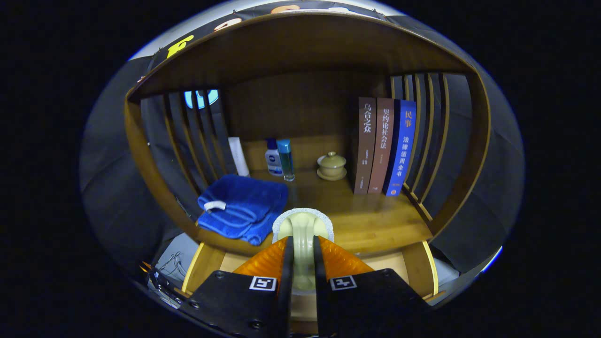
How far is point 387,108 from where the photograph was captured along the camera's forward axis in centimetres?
24.4

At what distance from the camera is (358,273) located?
6.8cm

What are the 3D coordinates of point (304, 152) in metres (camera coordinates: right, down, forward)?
(0.004, -0.086, 0.497)

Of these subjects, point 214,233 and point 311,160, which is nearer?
point 214,233

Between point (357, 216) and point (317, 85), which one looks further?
point (317, 85)

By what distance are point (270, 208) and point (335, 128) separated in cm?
32.3

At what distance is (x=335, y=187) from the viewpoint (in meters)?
0.412

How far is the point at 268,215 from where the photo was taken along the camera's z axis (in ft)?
0.986

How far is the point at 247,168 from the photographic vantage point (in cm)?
47.6

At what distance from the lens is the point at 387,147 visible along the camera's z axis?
0.293 metres

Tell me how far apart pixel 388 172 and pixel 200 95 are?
533mm

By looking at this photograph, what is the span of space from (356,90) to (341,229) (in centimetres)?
42.3

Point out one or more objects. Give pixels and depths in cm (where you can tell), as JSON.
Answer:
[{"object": "open drawer", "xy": [204, 265], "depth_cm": 23.6}, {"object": "pale green cup", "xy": [302, 230]}]

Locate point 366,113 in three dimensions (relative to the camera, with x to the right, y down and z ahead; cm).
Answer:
(12.2, -13.7, 25.9)

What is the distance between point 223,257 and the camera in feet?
1.068

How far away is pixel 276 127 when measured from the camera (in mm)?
457

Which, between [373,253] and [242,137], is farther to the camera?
[242,137]

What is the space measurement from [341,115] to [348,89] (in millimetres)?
96
